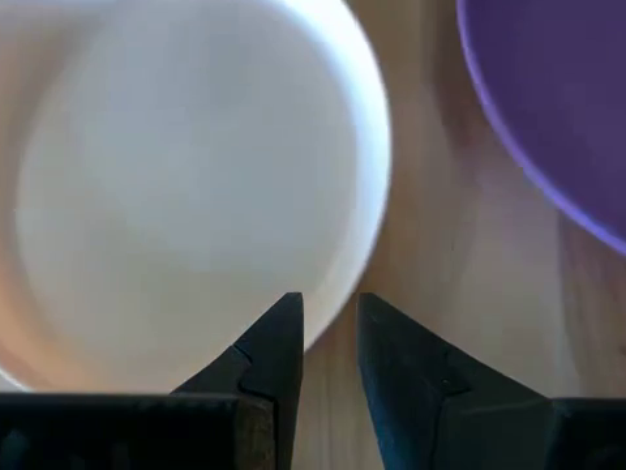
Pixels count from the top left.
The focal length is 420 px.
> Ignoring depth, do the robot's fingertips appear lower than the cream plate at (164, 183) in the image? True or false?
True.
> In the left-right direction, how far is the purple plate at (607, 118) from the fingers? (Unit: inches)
3.6 right
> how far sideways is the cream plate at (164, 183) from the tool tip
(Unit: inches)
2.5 left
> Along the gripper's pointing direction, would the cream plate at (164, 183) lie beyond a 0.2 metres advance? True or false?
False.
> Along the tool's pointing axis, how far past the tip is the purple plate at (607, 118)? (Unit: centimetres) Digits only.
4.7
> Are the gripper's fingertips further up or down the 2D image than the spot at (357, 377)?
Up.
